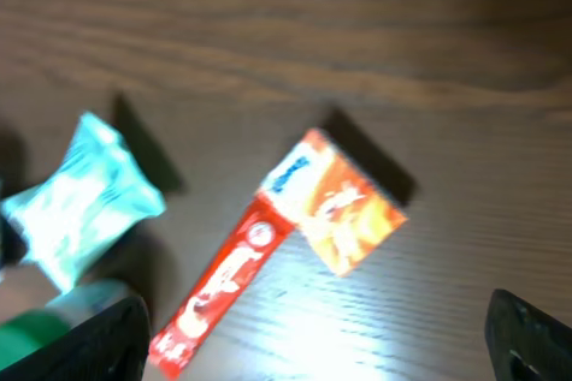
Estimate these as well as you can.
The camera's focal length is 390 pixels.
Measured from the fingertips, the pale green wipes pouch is 0.23 meters away.
